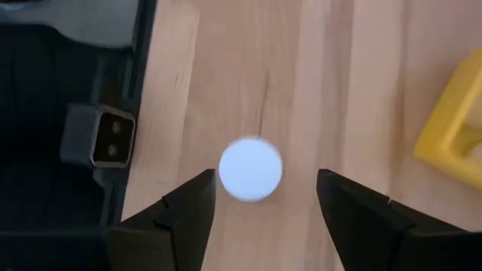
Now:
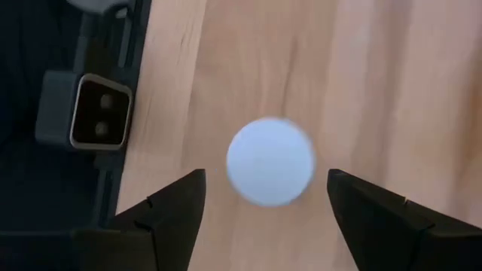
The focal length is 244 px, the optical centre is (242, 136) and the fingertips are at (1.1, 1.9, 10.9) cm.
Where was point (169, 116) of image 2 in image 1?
[167, 138]
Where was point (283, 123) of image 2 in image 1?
[260, 142]
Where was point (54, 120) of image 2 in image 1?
[77, 143]
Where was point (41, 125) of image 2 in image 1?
[66, 147]
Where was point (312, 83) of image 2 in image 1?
[281, 108]
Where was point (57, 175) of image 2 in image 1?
[65, 192]
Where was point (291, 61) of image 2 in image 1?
[264, 91]
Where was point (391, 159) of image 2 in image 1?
[344, 164]
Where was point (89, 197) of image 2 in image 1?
[95, 208]
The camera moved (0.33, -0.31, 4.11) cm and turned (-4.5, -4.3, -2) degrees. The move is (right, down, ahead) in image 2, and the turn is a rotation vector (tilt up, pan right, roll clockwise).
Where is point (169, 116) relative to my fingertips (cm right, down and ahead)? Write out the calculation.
Same point in image 1: (167, 138)
Lens distortion: small
Without the rotation = (167, 138) rotated by (4.5, 4.3, 2) degrees = (187, 117)
Disparity in x = 187 - 169 = 18 px
Pixels from centre = 187 - 242 = -55 px
Depth = (focal length * move right - pixels from centre * move ahead) / disparity = (244 * 0.33 - (-55) * 4.11) / 18 = (80.52 - (-226.05)) / 18 = 306.57 / 18 = 17.0 cm
Right of the camera = (x - centre x) * depth / focal length = (169 - 242) * 17.0 / 244 = -5.1 cm
Down from the camera = (y - centre y) * depth / focal length = (116 - 136) * 17.0 / 244 = -1.4 cm
Offset = (right, down, depth) - fingertips = (-5.1, -1.4, 17.0) - (1.1, 1.9, 10.9) = (-6.2, -3.3, 6.1) cm
Would closing now pinch that exact spot? no
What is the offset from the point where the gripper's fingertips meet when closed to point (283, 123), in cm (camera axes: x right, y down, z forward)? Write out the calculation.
Same point in image 1: (260, 142)
Lens distortion: small
Without the rotation = (260, 142) rotated by (4.5, 4.3, 2) degrees = (279, 124)
Disparity in x = 279 - 283 = -4 px, too small to triangulate
Estimated depth ≈ 9.7 cm
Right of the camera = (x - centre x) * depth / focal length = (283 - 242) * 9.7 / 244 = 1.6 cm
Down from the camera = (y - centre y) * depth / focal length = (123 - 136) * 9.7 / 244 = -0.5 cm
Offset = (right, down, depth) - fingertips = (1.6, -0.5, 9.7) - (1.1, 1.9, 10.9) = (0.5, -2.4, -1.2) cm
Would closing now pinch that exact spot? no
